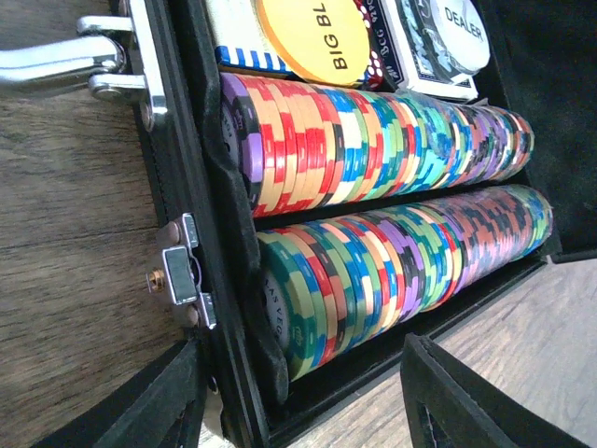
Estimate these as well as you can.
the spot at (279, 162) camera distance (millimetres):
89
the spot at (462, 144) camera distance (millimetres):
146
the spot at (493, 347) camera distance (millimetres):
219
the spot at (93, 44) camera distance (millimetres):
83
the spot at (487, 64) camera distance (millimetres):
207
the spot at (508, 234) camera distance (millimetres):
155
